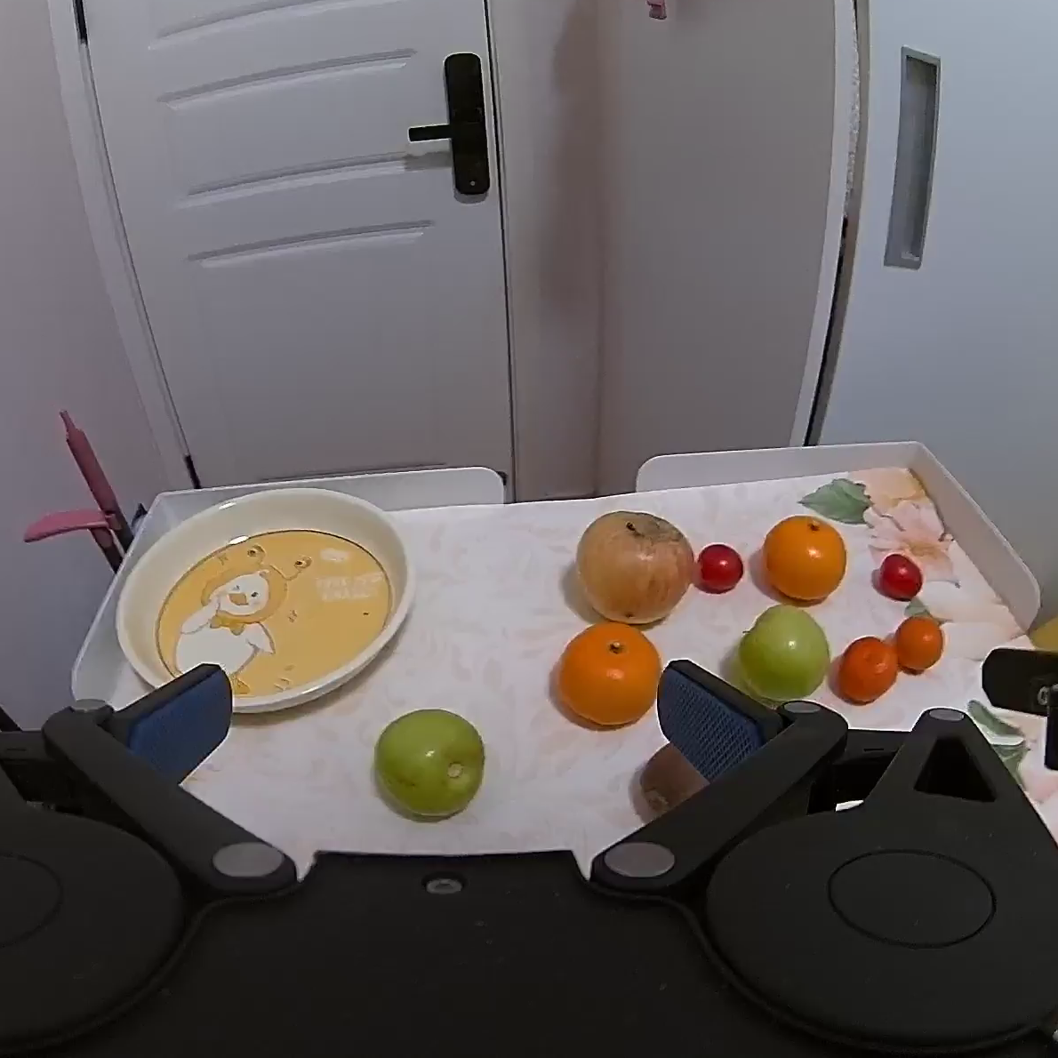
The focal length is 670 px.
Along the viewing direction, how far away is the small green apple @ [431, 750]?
approx. 299 millimetres
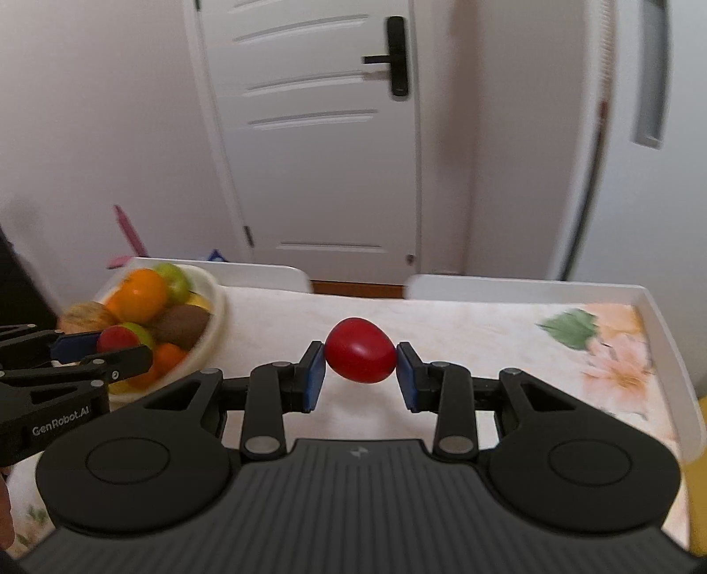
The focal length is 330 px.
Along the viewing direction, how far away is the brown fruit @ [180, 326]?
approx. 282 millimetres
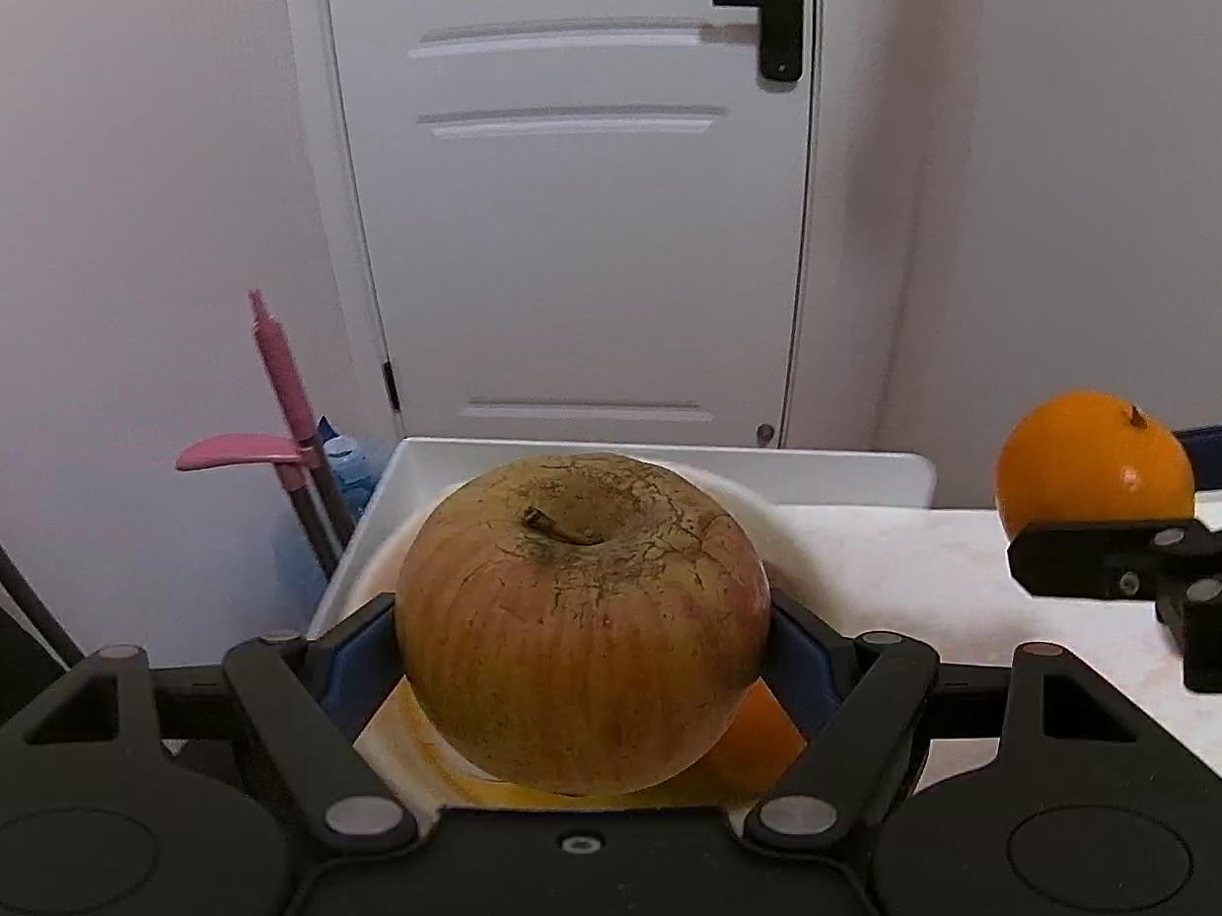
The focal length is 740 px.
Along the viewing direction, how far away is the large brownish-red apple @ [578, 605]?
approx. 109 millimetres
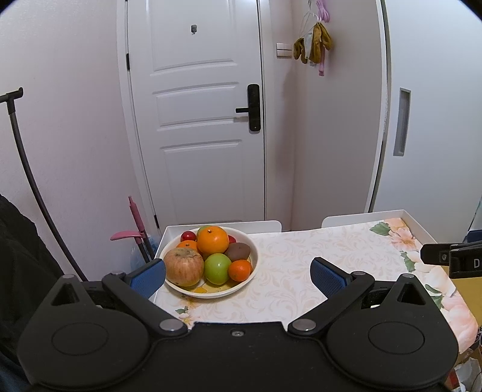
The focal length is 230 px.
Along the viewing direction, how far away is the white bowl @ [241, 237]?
approx. 489 millimetres
